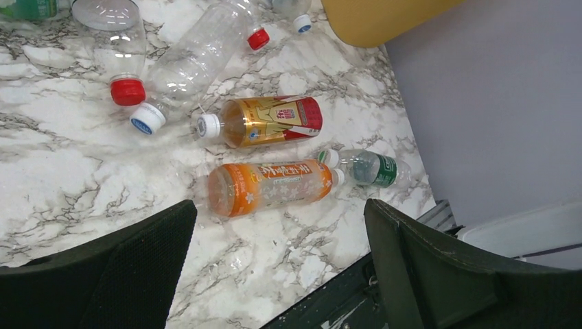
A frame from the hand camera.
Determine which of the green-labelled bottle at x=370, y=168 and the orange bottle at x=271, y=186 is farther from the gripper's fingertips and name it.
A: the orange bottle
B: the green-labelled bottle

B

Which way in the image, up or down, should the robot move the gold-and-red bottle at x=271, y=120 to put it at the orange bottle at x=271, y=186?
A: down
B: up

A

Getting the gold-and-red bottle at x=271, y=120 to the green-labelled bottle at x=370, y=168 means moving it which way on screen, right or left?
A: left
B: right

B

